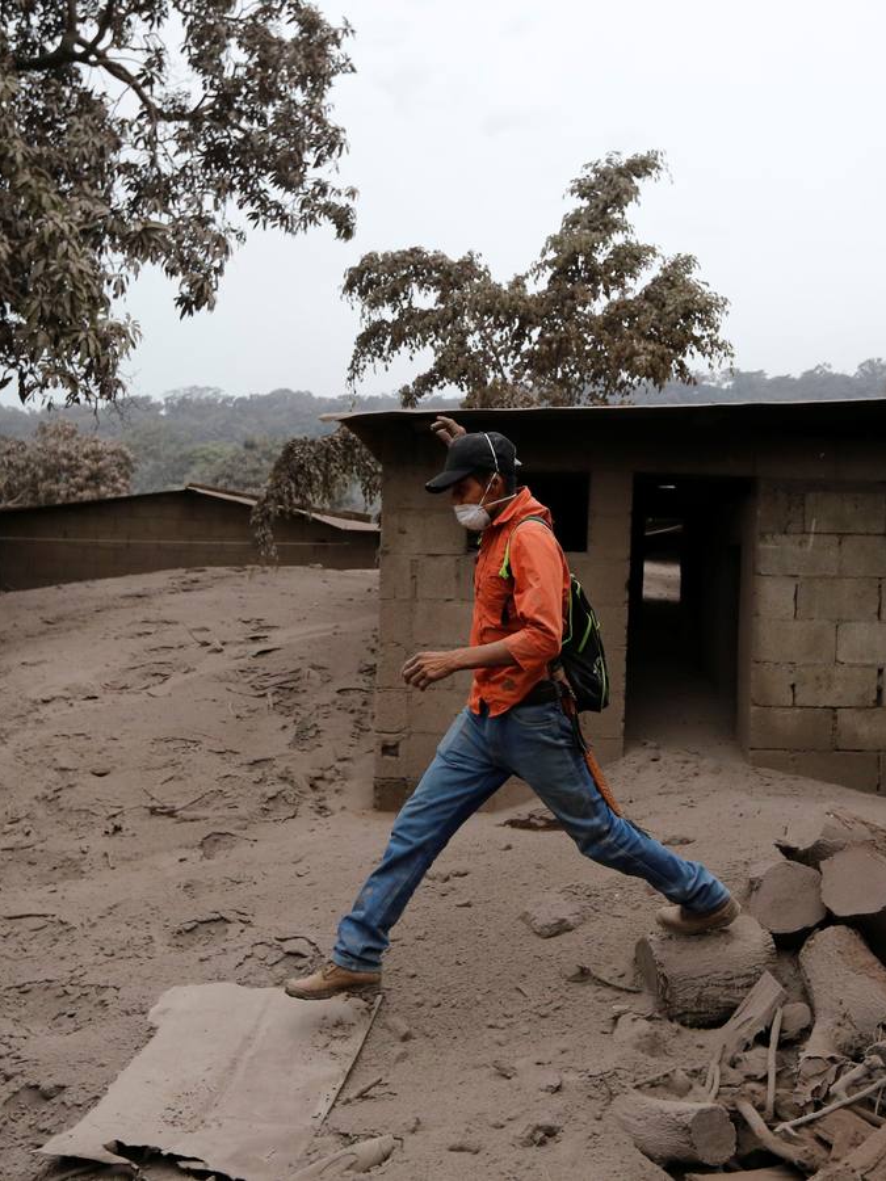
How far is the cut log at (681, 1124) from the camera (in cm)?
315.8
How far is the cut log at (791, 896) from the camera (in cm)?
410.9
